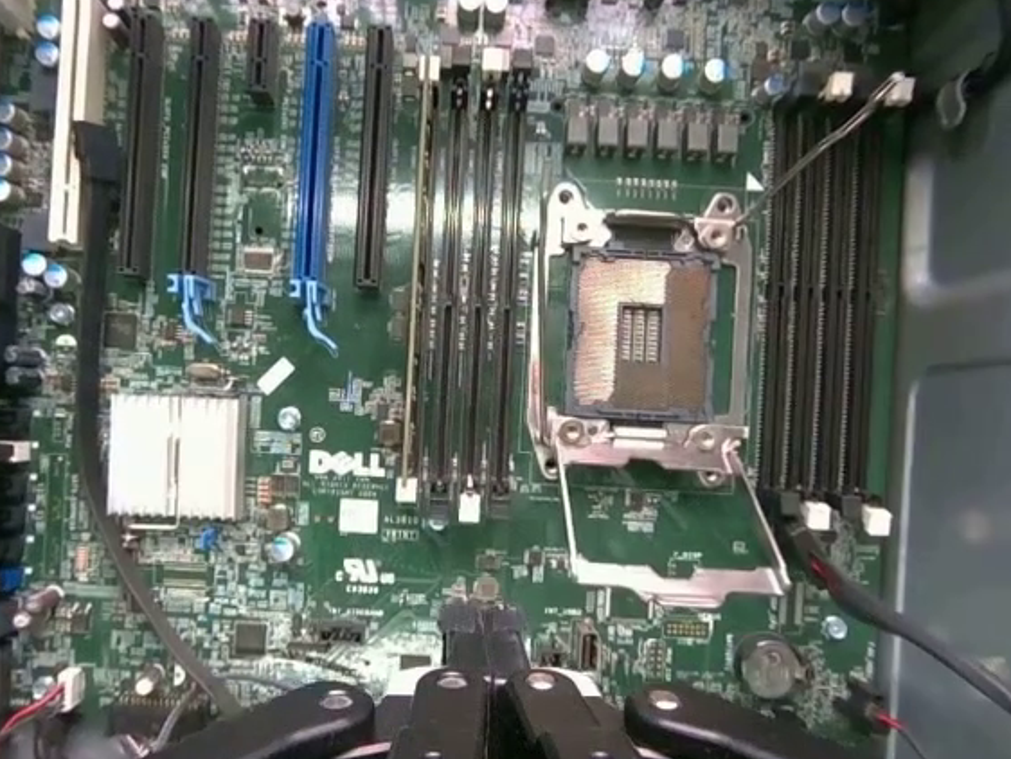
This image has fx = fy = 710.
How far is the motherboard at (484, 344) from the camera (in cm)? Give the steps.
Real size ≈ 30.8 cm
Edge pixels: (21, 330), (891, 358)
Size in pixels = sqrt((891 - 21)^2 + (358 - 330)^2) = 870 px
Distance from the camera = focal length * real size / size in pixels = 710 * 30.8 / 870 = 25.1 cm
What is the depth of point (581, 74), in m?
0.247
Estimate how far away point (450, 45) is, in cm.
23.6
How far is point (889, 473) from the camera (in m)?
0.247
